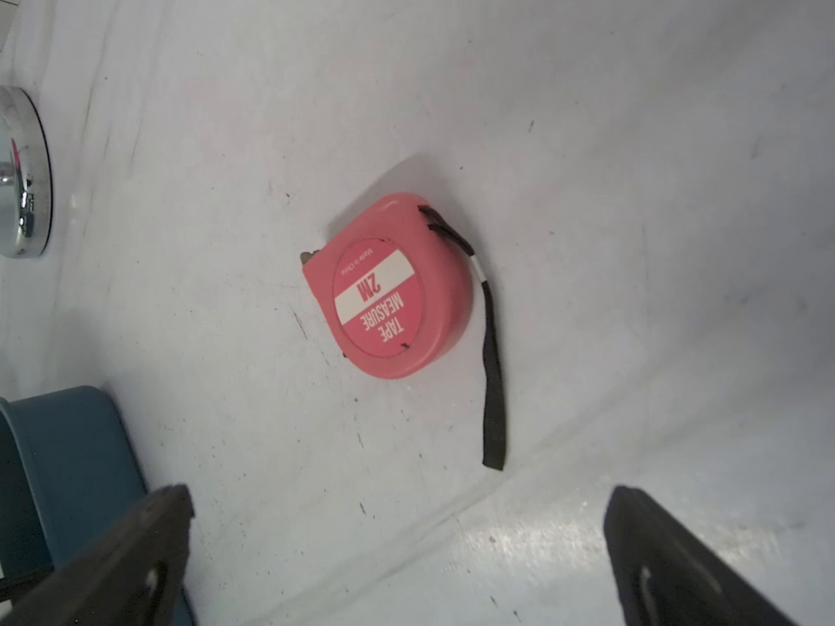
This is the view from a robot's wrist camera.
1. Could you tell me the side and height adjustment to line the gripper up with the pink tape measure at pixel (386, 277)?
0.2 in to the left; 0.5 in up
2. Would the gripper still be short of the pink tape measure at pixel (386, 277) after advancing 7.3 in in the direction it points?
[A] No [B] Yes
A
